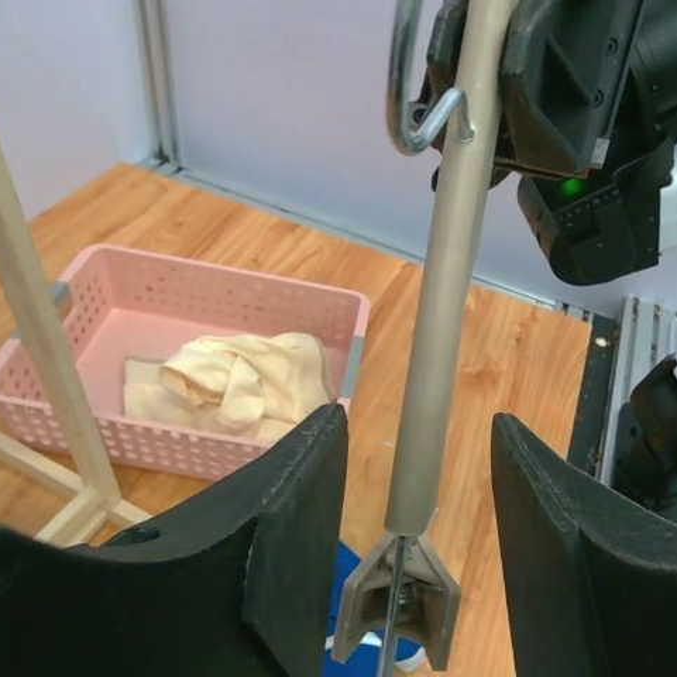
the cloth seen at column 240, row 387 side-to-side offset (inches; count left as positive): +6.1
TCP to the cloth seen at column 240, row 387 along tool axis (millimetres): 225
